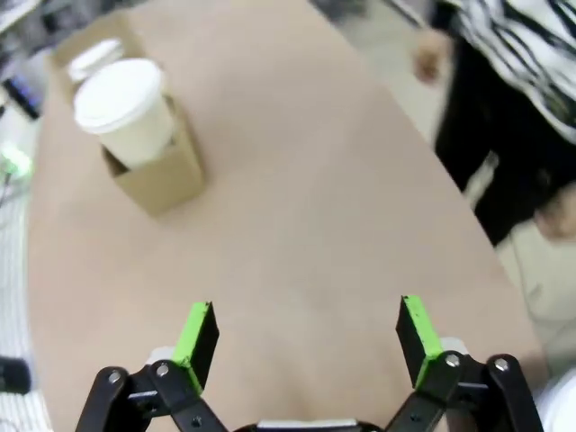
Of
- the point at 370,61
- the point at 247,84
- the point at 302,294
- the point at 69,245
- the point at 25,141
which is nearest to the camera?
the point at 302,294

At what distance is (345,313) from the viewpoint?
31.7 cm

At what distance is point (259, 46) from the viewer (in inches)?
20.17

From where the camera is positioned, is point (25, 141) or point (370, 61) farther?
point (370, 61)

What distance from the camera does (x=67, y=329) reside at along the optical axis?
1.100 feet

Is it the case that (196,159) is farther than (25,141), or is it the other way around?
(25,141)

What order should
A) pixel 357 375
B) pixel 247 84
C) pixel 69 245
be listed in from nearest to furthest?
pixel 357 375, pixel 69 245, pixel 247 84

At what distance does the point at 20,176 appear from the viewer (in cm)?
63.3

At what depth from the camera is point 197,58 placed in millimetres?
519

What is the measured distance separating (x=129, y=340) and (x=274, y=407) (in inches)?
7.03

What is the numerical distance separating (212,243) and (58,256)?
239 millimetres

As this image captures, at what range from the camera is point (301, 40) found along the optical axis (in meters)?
0.51

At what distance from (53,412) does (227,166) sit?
1.331 ft

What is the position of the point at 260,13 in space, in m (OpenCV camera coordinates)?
(-0.056, -0.418, 0.565)

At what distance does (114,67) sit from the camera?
0.895 feet

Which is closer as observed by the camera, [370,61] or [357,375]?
[357,375]

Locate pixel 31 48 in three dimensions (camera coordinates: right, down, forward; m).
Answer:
(-1.737, -1.180, 1.482)

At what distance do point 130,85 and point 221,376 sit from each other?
0.30 meters

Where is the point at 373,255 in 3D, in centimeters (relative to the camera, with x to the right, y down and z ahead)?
(9.0, 3.5, 33.8)

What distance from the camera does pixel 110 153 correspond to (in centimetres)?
32.0

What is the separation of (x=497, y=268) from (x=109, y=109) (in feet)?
1.40

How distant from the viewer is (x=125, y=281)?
356 millimetres

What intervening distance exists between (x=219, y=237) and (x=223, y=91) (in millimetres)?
241
